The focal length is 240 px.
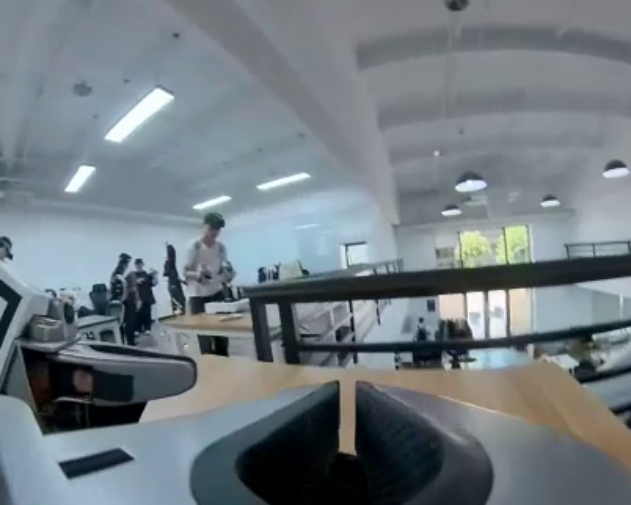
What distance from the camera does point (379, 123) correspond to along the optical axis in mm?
4074

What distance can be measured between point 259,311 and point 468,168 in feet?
21.326

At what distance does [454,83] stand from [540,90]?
1626mm

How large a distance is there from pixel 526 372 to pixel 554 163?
698.3 cm

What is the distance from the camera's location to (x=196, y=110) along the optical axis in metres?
3.431

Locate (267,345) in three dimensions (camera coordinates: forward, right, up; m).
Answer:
(0.914, -0.199, -0.372)

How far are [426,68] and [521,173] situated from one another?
14.241 feet

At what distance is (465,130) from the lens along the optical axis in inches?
155.78

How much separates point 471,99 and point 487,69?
2.502 ft

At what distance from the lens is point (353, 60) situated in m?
2.708

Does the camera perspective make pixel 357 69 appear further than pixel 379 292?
Yes

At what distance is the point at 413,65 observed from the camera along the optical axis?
2.684 meters

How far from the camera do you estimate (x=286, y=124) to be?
4182mm

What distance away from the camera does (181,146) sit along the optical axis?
4.363 m

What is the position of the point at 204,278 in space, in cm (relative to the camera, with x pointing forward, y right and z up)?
(217.1, -104.7, -23.3)

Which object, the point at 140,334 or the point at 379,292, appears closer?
the point at 379,292

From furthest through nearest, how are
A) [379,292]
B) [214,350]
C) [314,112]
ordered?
1. [214,350]
2. [314,112]
3. [379,292]

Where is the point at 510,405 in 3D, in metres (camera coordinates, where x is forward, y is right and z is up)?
(0.316, 0.376, -0.301)

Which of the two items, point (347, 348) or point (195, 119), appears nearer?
point (347, 348)

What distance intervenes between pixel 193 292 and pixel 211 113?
304.5 cm

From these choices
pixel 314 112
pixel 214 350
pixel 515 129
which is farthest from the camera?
pixel 515 129

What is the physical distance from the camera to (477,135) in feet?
13.205

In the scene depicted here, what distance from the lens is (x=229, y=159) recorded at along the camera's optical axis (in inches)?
205.58
